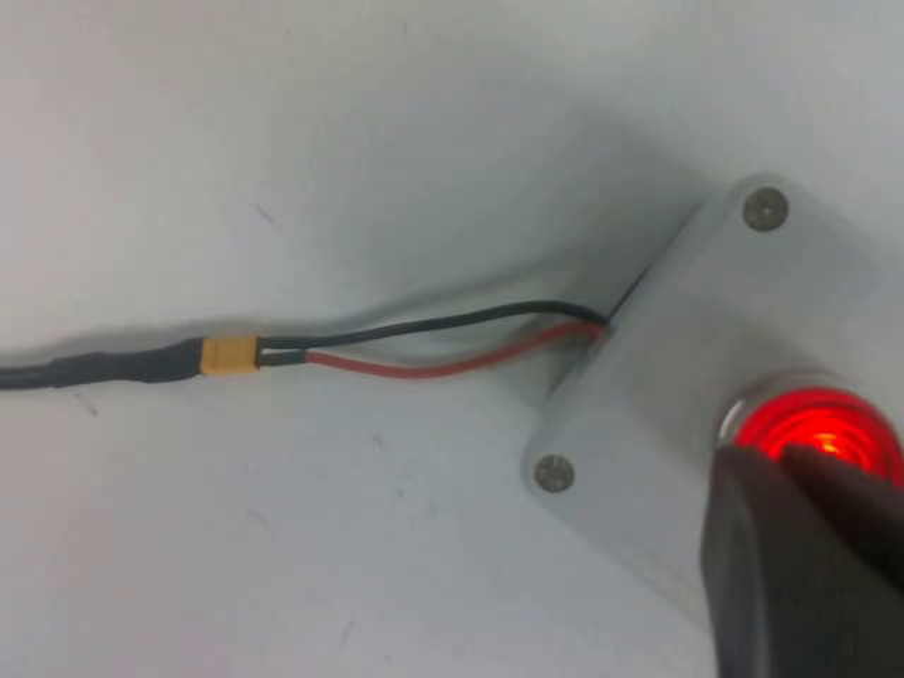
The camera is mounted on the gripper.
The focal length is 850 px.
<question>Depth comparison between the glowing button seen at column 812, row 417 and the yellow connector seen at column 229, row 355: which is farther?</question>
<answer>yellow connector</answer>
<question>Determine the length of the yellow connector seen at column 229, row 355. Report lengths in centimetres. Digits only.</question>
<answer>1.5</answer>
